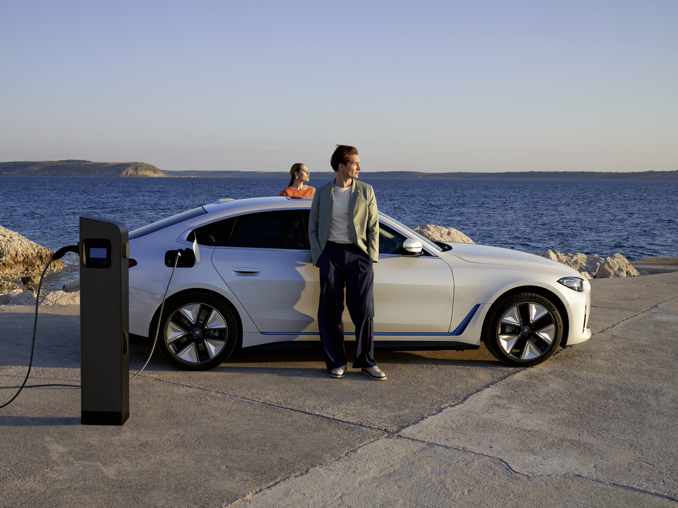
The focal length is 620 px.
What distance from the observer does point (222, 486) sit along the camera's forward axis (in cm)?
330

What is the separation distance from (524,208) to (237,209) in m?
58.3

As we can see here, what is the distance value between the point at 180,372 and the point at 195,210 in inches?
58.3

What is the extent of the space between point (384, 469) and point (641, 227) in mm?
41423

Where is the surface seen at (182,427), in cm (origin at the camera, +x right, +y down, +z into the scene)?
(-104, 116, 415)

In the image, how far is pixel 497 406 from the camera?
4692mm

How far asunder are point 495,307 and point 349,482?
9.16 feet

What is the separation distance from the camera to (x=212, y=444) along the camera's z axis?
12.7 feet

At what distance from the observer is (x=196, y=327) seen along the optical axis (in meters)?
5.44

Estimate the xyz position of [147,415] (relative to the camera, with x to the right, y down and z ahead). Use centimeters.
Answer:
(-135, 114, 437)

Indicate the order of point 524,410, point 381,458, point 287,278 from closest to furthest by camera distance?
point 381,458 → point 524,410 → point 287,278

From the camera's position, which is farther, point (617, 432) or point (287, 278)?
point (287, 278)

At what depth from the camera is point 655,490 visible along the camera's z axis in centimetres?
340

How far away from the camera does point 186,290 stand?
541 centimetres

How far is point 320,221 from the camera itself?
5.27 meters

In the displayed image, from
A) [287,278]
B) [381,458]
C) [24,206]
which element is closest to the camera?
[381,458]

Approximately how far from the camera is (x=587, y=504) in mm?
3220

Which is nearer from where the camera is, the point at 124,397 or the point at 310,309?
the point at 124,397

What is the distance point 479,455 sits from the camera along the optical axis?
379 centimetres

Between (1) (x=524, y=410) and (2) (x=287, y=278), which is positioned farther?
(2) (x=287, y=278)

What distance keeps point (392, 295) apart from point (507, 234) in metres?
32.1

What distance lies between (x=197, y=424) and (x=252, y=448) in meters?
0.58

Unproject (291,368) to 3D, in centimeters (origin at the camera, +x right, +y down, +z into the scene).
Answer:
(-43, 105, 569)
